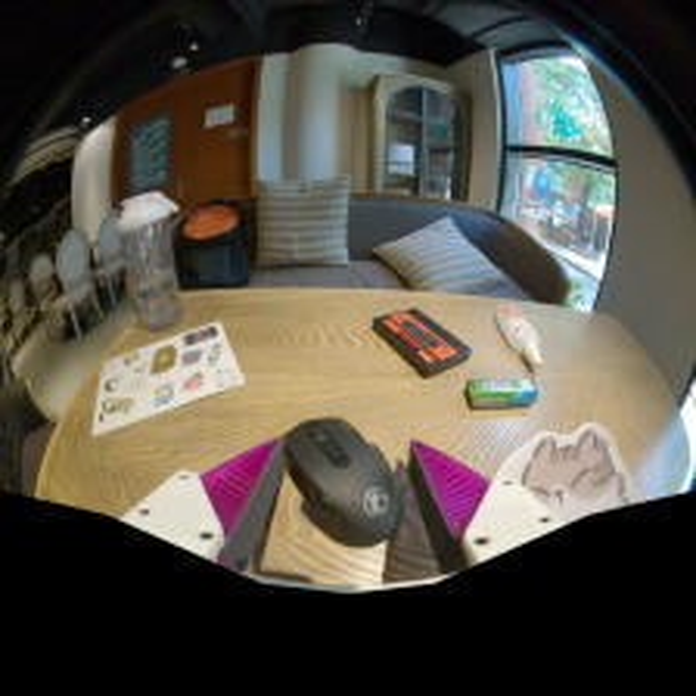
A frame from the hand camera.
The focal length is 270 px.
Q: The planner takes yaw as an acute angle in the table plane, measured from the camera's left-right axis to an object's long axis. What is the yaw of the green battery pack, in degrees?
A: 3
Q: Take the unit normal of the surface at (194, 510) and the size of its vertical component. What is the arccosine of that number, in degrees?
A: 31
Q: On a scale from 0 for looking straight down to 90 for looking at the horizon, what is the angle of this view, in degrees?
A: 53
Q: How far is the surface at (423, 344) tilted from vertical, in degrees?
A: 88
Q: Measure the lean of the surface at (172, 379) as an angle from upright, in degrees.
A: 90
